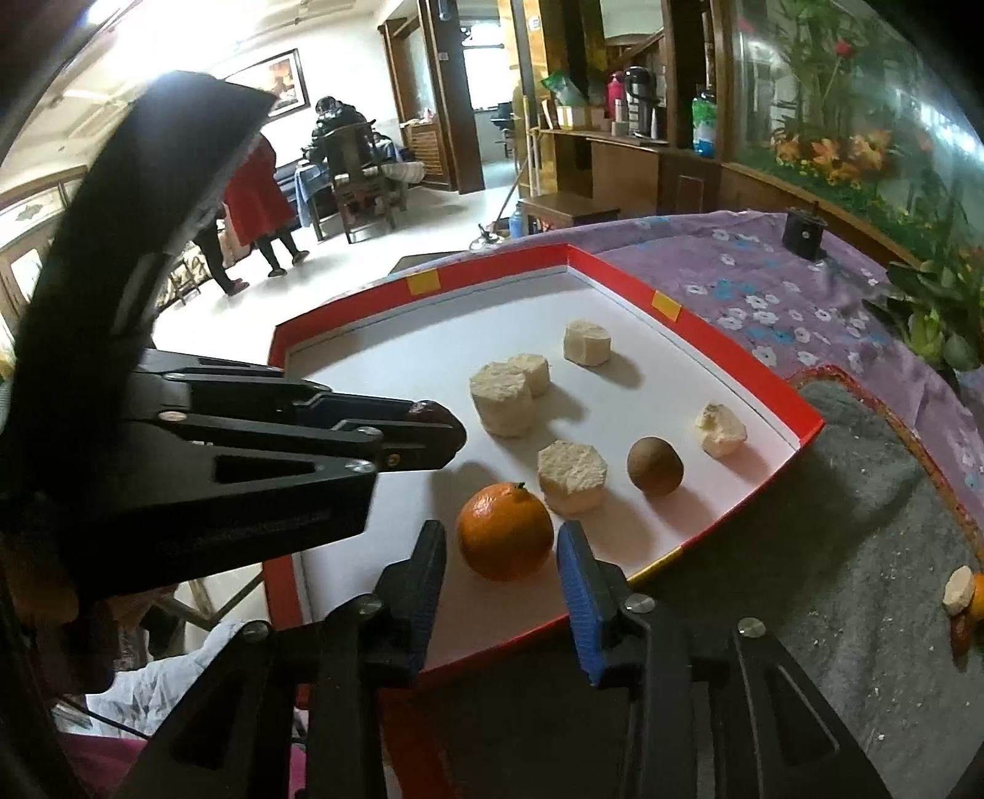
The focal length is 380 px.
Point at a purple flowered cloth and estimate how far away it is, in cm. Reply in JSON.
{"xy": [794, 311], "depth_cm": 26.1}
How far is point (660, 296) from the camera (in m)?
0.229
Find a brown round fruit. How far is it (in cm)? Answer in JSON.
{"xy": [654, 464], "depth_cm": 14.3}
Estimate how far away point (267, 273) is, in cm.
255.2
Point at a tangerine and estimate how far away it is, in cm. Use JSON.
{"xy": [503, 525], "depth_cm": 11.0}
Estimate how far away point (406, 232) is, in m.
2.535
